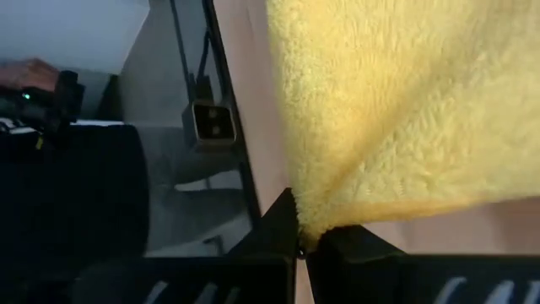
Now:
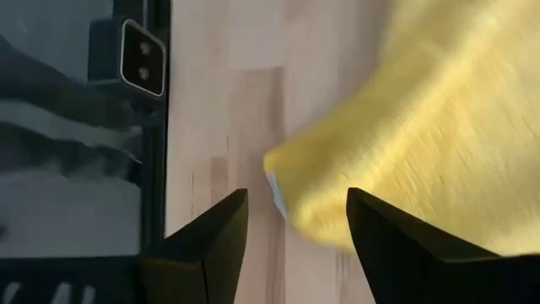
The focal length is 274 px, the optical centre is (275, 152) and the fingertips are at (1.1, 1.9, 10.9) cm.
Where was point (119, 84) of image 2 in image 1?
[199, 144]
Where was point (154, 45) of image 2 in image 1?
[220, 108]
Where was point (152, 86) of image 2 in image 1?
[225, 135]
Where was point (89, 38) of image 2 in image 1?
[182, 123]
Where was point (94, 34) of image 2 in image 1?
[183, 119]
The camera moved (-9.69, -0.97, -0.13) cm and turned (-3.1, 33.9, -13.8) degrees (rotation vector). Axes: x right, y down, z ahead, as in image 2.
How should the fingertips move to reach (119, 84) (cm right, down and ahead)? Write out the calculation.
In image 1: (199, 144)
Lens distortion: small
Corrected for the turn = (199, 144) rotated by (3.1, -33.9, 13.8) degrees = (-34, 69)
Parallax in x = -34 - 119 = -153 px
Pixels from centre = -34 - 275 = -309 px
Depth = (focal length × move right - pixels from centre × move ahead) / parallax = (274 × (-9.69) - (-309) × (-0.13)) / (-153) = (-2655.06 - 40.17) / (-153) = -2695.23 / (-153) = 17.6 cm
Right of the camera ≈ -10.2 cm
Down from the camera ≈ -4.4 cm
Offset = (right, down, depth) - fingertips = (-10.2, -4.4, 17.6) - (1.1, 1.9, 10.9) = (-11.3, -6.3, 6.7) cm
Between the fingers? no
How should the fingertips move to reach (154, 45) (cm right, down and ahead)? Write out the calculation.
In image 1: (220, 108)
Lens distortion: small
Corrected for the turn = (220, 108) rotated by (3.1, -33.9, 13.8) degrees = (21, 31)
Parallax in x = 21 - 154 = -133 px
Pixels from centre = 21 - 275 = -254 px
Depth = (focal length × move right - pixels from centre × move ahead) / parallax = (274 × (-9.69) - (-254) × (-0.13)) / (-133) = (-2655.06 - 33.02) / (-133) = -2688.08 / (-133) = 20.2 cm
Right of the camera = (x - centre x) × depth / focal length = (154 - 275) × 20.2 / 274 = -8.9 cm
Down from the camera = (y - centre y) × depth / focal length = (45 - 152) × 20.2 / 274 = -7.9 cm
Offset = (right, down, depth) - fingertips = (-8.9, -7.9, 20.2) - (1.1, 1.9, 10.9) = (-10.0, -9.8, 9.3) cm
Between the fingers? no
